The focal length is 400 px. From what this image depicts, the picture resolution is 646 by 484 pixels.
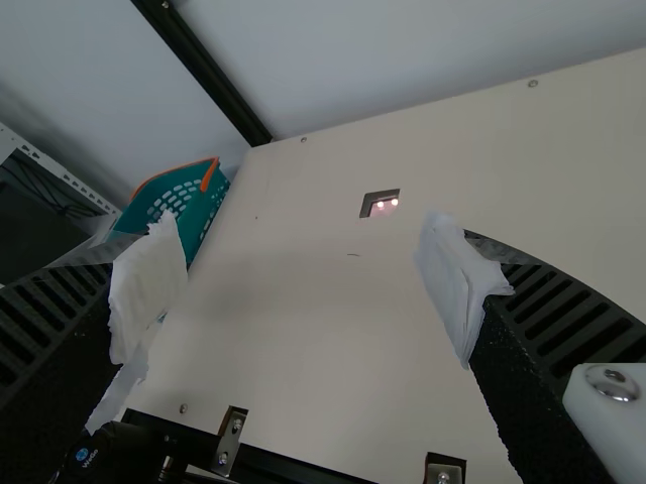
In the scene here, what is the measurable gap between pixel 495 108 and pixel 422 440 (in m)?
0.501

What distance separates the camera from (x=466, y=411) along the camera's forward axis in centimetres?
40.4

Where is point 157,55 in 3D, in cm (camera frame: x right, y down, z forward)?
(-34.9, -39.1, 82.6)

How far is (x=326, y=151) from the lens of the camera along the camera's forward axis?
0.780m

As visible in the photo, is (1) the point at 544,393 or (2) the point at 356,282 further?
(2) the point at 356,282

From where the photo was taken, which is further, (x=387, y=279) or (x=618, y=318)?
(x=387, y=279)

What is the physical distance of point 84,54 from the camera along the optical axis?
0.884 m

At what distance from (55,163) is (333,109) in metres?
0.896

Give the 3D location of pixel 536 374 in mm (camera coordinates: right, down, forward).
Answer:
(37, 23, 68)

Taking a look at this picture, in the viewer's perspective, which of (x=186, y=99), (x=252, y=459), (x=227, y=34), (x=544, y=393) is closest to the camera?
(x=544, y=393)

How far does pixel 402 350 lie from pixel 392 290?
85 millimetres

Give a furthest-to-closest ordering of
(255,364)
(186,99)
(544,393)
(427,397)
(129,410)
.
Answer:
(186,99) > (129,410) > (255,364) > (427,397) > (544,393)

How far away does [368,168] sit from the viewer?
0.693 m

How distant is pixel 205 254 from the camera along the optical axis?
0.789 metres

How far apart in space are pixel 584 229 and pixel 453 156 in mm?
222

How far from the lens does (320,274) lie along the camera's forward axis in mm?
608

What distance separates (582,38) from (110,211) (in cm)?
132.6

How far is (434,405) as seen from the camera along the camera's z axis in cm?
42.2

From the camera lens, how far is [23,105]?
1.117 metres

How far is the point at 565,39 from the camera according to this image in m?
0.598

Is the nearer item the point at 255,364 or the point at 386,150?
the point at 255,364

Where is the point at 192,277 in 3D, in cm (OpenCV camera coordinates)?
(-25.5, 7.0, 76.8)

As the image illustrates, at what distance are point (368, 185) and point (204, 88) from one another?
41.6 cm
